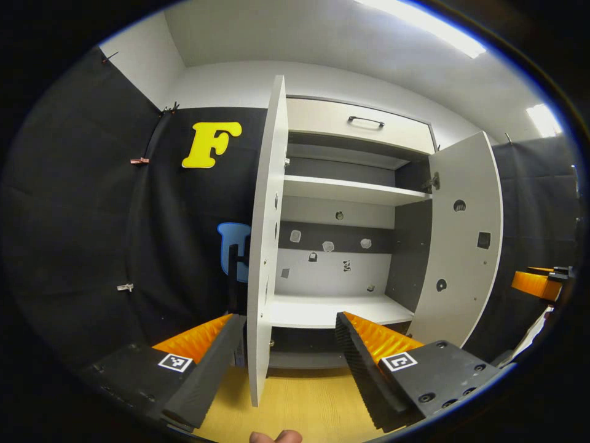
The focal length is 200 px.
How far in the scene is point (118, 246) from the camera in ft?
2.08

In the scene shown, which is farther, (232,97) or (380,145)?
(232,97)

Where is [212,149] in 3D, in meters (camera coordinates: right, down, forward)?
(-0.359, -0.359, 0.756)

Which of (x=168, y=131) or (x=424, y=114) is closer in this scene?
(x=168, y=131)

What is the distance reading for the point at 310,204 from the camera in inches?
28.12

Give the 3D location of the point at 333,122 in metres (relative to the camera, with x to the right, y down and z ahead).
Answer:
(0.118, -0.335, 0.514)

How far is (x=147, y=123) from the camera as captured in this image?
0.69 m

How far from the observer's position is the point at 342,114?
1.696 ft

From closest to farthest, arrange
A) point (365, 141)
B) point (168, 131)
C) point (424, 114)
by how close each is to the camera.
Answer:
1. point (365, 141)
2. point (168, 131)
3. point (424, 114)

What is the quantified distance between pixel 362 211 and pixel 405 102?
109.8 cm

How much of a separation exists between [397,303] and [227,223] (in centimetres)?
76.1

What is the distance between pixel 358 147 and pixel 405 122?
226 mm

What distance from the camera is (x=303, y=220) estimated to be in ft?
2.33

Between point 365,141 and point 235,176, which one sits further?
point 235,176

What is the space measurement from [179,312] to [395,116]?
1.27 m

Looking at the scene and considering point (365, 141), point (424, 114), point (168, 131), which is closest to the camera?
point (365, 141)

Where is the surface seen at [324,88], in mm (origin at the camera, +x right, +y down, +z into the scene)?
(195, -956, 967)

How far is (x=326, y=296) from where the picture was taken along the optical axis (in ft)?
2.19

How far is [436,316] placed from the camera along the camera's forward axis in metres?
0.40

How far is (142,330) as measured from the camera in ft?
2.15

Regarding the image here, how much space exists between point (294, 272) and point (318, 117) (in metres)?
0.60

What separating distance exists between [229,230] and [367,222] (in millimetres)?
530

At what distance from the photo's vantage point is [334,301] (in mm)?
622
